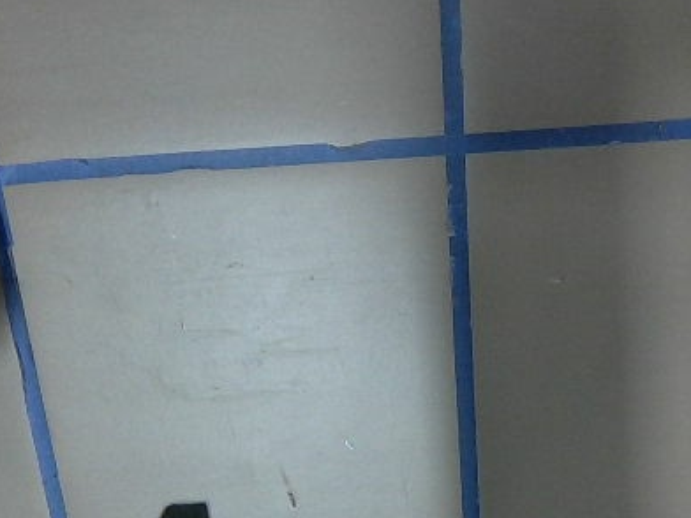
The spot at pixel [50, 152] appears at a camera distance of 0.43 m.
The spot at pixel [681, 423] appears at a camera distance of 0.44 m.
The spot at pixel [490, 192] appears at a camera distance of 0.42 m.
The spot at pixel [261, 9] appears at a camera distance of 0.41 m.
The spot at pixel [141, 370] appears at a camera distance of 0.45 m.
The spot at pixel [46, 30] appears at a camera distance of 0.42 m.
